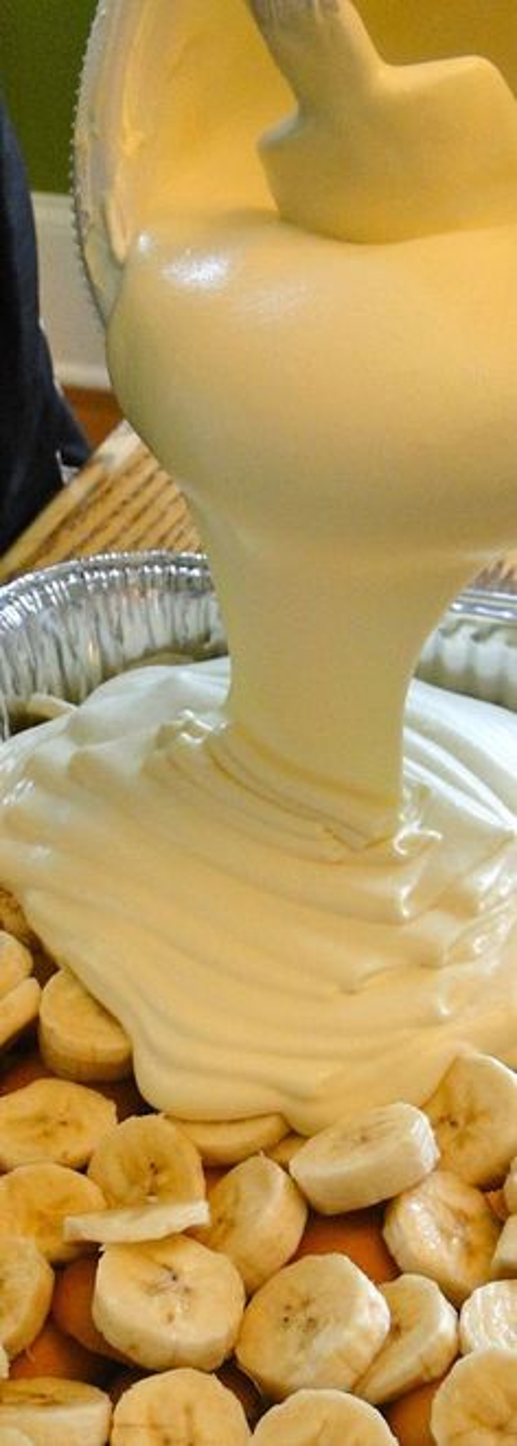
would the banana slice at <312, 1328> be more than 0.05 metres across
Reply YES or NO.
NO
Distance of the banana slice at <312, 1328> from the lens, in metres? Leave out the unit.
0.493
